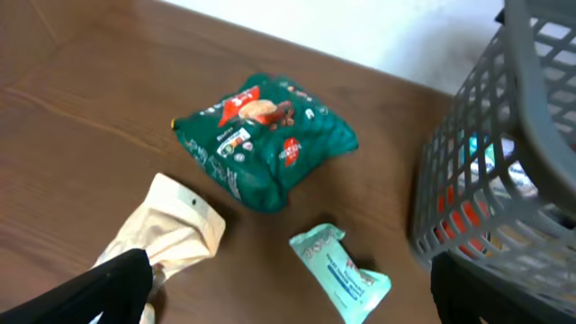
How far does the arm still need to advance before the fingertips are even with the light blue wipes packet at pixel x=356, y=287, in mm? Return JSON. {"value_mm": 168}
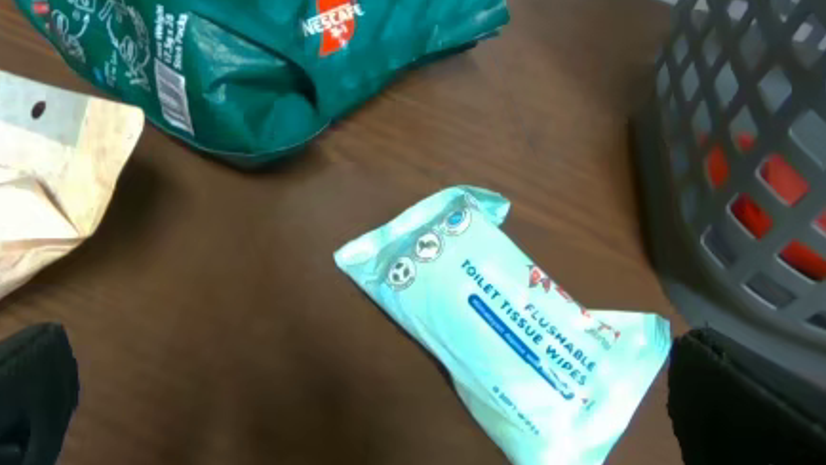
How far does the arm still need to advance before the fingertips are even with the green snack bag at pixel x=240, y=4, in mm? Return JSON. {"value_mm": 204}
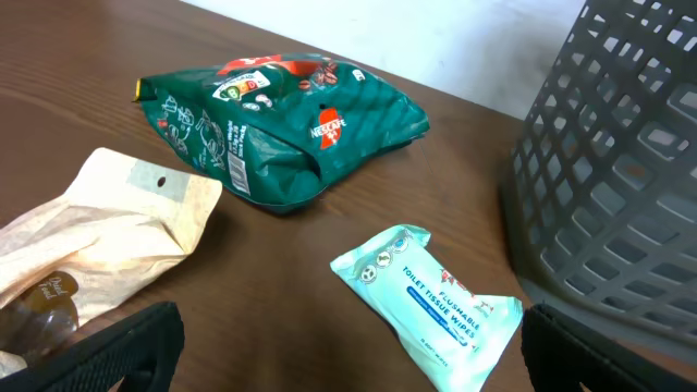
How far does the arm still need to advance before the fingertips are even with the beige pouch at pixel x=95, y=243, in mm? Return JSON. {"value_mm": 90}
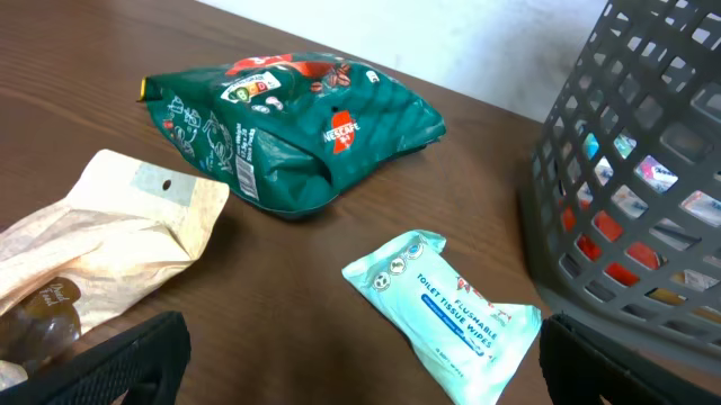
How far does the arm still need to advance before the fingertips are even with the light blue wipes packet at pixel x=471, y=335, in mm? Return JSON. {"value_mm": 92}
